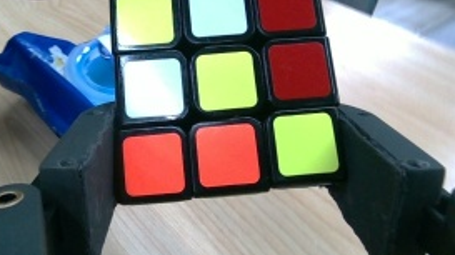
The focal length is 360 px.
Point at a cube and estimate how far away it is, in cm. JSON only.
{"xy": [225, 85], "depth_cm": 9.8}
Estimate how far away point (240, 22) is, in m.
0.105
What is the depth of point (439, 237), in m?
0.066
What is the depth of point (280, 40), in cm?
10.1
